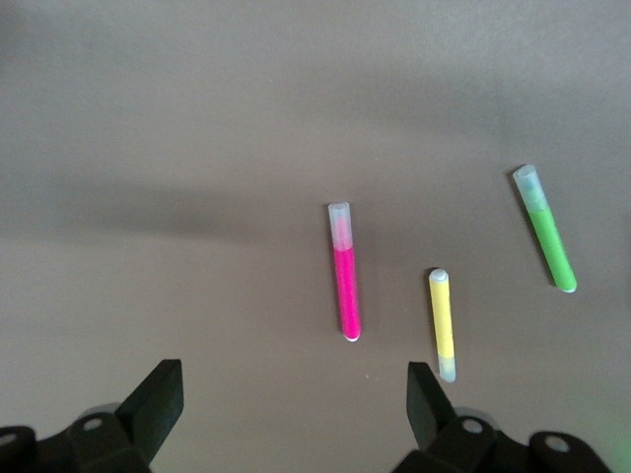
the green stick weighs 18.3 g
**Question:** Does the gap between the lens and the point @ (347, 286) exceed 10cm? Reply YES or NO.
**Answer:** YES

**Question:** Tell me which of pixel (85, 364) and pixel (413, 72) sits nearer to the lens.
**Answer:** Pixel (413, 72)

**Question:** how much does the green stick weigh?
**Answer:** 18.3 g

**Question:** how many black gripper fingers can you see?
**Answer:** two

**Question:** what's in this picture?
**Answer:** a pink, a yellow and a green marker-like stick lie on a plain grey surface, with two black gripper fingers at the bottom edge.

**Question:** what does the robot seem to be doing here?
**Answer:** probably picking up coloured sticks

